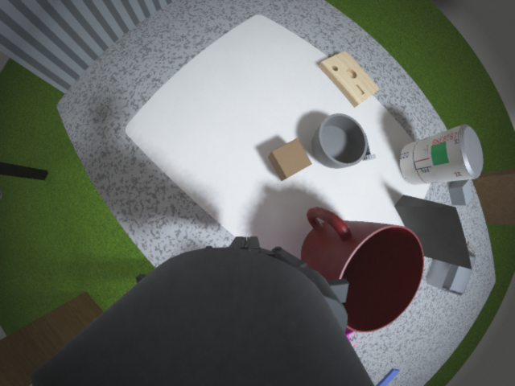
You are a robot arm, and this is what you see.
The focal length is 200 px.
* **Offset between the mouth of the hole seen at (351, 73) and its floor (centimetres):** 0.8
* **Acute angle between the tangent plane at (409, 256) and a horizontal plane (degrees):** 89
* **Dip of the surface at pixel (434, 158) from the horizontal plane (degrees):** 90
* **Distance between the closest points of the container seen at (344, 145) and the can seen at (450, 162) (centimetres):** 8.6
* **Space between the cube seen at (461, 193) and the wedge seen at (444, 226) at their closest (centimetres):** 10.6
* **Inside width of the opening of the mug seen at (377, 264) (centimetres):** 9.1
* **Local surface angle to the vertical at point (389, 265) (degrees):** 2
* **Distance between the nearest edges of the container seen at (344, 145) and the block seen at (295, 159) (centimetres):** 1.7
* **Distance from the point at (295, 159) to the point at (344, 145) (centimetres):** 8.3
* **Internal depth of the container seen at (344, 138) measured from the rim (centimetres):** 3.0
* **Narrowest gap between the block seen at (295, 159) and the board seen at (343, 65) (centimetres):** 11.8
